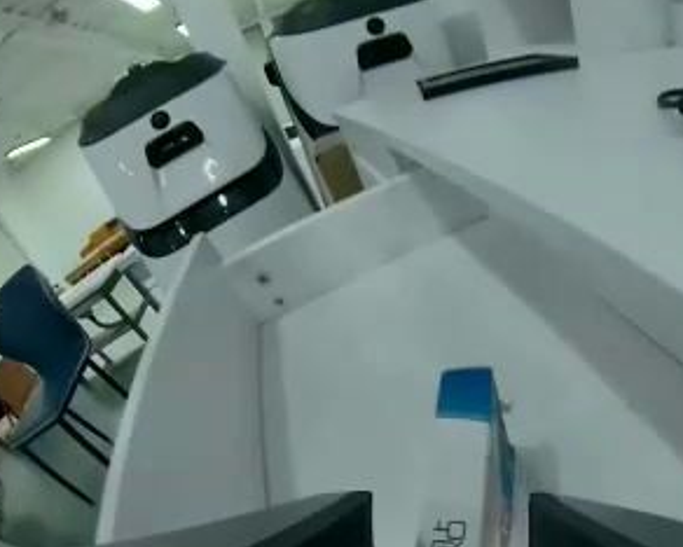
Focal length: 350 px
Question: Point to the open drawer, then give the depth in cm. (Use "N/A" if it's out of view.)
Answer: (316, 358), 31.0 centimeters

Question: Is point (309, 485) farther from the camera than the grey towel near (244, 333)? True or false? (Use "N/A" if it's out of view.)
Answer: N/A

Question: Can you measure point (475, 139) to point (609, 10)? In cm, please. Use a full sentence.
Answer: Going straight from point (475, 139) to point (609, 10) covers 44.5 centimeters.

